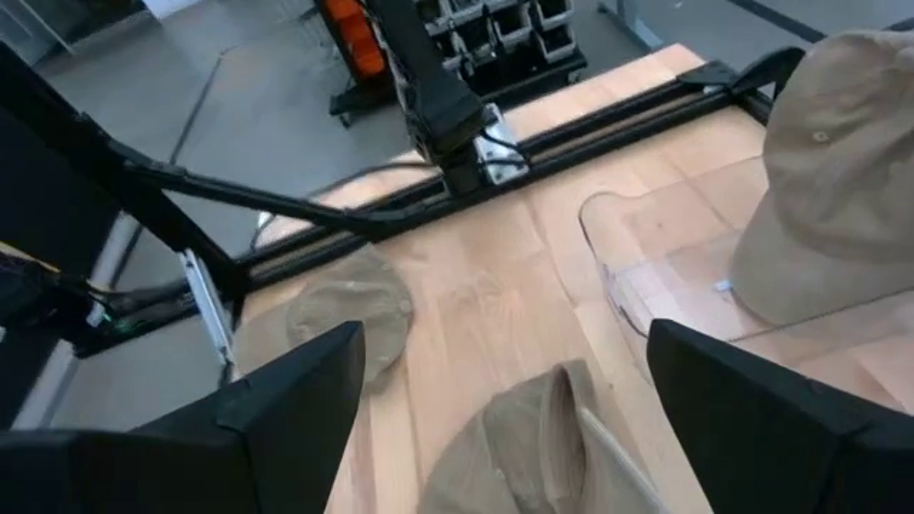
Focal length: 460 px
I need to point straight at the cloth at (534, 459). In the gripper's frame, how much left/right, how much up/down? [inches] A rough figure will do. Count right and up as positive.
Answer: [2, -9]
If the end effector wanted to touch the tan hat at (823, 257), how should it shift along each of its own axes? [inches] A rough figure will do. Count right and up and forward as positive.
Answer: [11, -3, 9]
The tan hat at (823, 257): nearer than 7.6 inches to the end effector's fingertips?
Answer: No.
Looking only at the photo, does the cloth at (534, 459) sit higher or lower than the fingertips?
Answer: Lower.
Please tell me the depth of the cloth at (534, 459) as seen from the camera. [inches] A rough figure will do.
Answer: 15
